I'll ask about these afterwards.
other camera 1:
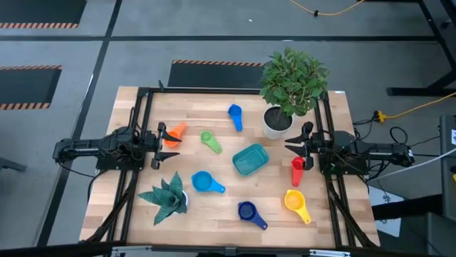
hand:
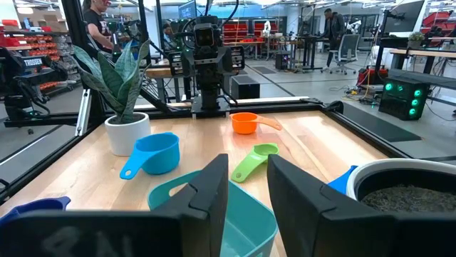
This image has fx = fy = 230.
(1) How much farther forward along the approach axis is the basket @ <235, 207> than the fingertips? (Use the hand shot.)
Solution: 6.1 in
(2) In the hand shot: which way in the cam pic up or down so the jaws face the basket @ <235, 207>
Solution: Down
